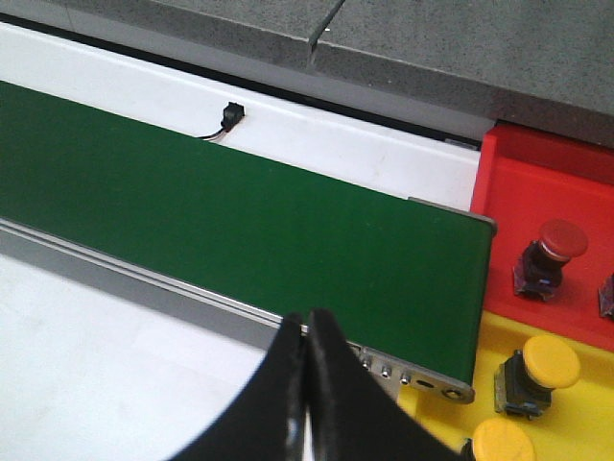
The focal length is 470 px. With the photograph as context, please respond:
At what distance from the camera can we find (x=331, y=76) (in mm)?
558

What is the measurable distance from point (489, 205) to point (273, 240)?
25.9cm

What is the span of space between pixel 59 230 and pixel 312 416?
358 millimetres

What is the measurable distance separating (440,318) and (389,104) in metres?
0.31

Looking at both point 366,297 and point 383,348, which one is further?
point 366,297

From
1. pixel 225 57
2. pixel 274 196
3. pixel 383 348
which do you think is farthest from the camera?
pixel 225 57

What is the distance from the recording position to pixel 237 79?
63.1 cm

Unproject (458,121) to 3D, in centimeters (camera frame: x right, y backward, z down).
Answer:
(18.0, -55.4, -11.4)

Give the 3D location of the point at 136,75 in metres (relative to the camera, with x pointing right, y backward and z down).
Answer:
(-0.224, -0.638, -0.193)

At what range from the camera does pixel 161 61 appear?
65.6 cm

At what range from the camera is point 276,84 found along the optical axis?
0.61 meters

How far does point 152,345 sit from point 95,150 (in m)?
0.19

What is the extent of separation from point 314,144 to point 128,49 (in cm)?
31.3

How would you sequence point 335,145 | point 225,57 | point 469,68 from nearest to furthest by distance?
1. point 469,68
2. point 335,145
3. point 225,57

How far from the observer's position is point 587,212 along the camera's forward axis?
51.0 cm

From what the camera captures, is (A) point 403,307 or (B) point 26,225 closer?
(A) point 403,307

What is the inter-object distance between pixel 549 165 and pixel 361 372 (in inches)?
21.25

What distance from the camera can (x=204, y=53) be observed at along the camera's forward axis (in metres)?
0.62

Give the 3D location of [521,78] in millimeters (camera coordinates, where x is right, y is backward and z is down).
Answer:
(230, -504, -149)

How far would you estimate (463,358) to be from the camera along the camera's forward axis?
33.1cm

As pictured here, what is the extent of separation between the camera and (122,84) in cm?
62.5

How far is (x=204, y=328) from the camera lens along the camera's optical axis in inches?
16.21
